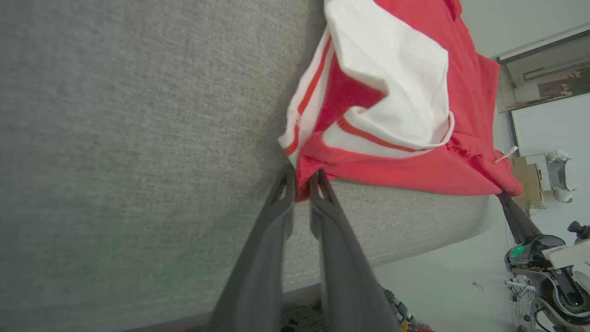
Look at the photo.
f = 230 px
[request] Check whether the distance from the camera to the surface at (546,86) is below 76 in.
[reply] No.
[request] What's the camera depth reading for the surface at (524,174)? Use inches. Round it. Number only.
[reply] 91
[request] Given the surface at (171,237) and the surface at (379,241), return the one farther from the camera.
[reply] surface at (379,241)
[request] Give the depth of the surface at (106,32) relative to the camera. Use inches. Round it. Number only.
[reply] 3
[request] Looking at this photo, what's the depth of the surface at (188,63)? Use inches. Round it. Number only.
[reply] 3
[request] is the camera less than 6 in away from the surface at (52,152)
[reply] Yes.
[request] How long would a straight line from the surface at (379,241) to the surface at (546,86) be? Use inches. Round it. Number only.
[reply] 180
